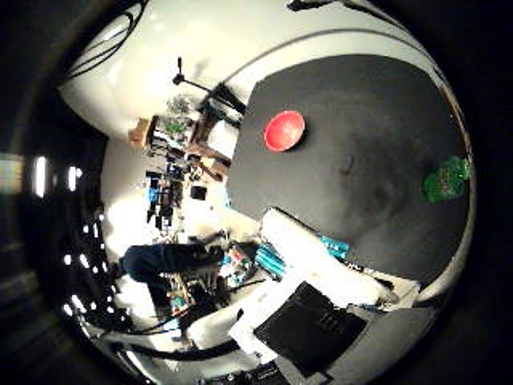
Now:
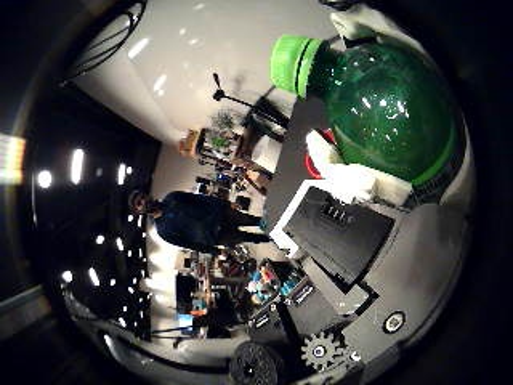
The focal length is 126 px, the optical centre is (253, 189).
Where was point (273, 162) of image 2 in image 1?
[230, 147]
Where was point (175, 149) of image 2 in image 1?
[123, 142]
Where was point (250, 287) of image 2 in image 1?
[223, 272]
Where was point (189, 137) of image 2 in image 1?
[139, 126]
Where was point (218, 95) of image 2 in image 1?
[178, 79]
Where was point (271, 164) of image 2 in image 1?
[228, 148]
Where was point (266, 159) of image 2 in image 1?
[222, 143]
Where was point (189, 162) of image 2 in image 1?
[138, 156]
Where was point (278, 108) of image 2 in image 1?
[235, 94]
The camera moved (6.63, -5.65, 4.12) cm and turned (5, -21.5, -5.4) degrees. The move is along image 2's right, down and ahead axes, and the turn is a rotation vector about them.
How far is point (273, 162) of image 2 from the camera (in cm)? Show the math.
Match in image 1: (230, 147)
Lens distortion: small
Without the rotation = (230, 147) rotated by (-5, 21.5, 5.4) degrees = (281, 159)
Parallax in x = 281 - 273 = 8 px, too small to triangulate
Estimated depth: about 112.6 cm
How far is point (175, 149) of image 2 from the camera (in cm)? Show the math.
Match in image 1: (123, 142)
Lens distortion: too large to triangulate
Estimated depth: about 434.6 cm
